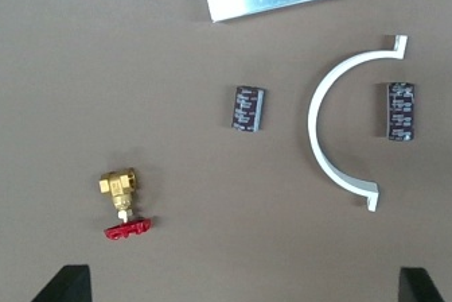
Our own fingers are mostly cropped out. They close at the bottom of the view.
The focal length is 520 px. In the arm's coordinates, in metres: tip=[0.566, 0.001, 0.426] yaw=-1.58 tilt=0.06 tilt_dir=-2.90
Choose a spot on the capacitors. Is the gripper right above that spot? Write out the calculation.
Capacitors: at (248, 107)
Spot straight below the gripper: (262, 102)
Error right in the image ≈ -0.016 m
Error up in the image ≈ -0.004 m
Image right, in the arm's axes = (cos(yaw), sin(yaw)) = (cos(-1.58), sin(-1.58)) = (-0.009, -1.000)
Image up, in the arm's axes = (-sin(yaw), cos(yaw)) = (1.000, -0.009)
Move = error right · image right + error up · image up = -0.016 · (-0.009, -1.000) + (-0.004) · (1.000, -0.009) = (-0.004, 0.016) m
Target = tip + move = (0.566, 0.001) + (-0.004, 0.016) = (0.562, 0.017) m
Length of the move = √((-0.004)² + 0.016²) = 0.016 m
Lined up (within 0.02 m)? 0.016 < 0.02, so yes
